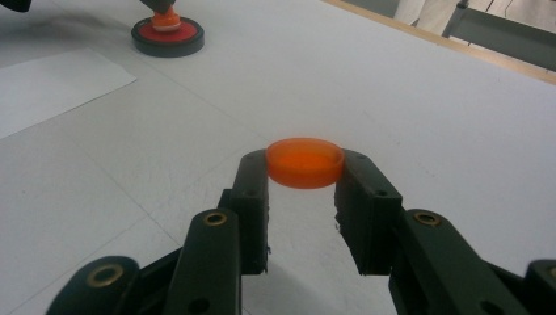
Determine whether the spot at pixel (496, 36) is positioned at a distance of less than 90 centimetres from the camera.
Nope.

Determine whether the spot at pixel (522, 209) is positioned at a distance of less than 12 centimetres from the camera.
Nope.

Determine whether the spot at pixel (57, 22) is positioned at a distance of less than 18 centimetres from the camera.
Nope.

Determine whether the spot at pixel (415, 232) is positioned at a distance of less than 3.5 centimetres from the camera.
Nope.

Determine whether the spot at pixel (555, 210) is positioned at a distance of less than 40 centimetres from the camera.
Yep.

